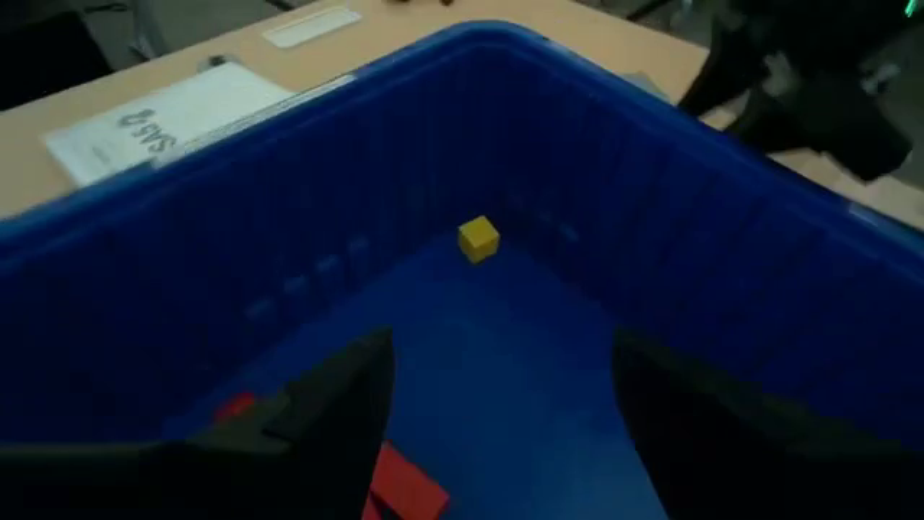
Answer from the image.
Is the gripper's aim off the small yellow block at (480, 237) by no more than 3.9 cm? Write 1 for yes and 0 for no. 0
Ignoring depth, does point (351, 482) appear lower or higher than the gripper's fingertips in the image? lower
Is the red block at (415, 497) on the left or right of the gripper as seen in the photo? left
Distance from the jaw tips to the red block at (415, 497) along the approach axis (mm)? 146
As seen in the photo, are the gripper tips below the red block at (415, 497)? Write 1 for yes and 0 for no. 0
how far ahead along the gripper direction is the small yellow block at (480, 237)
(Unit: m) 0.348
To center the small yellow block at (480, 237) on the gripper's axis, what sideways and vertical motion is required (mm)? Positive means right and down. [3, 78]
